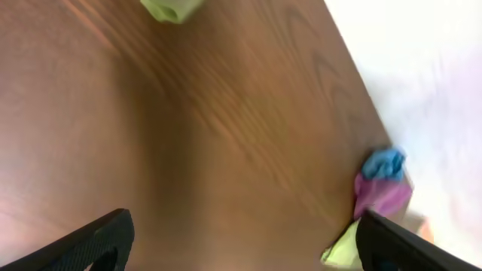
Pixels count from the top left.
How far should the end effector advance along its axis to be level with the green cloth seen at (169,10), in cm?
23.2 cm.
Before grasping the green cloth seen at (169,10), what lateral and vertical alignment move is needed, in cm?
Left 8.1 cm, up 7.8 cm.
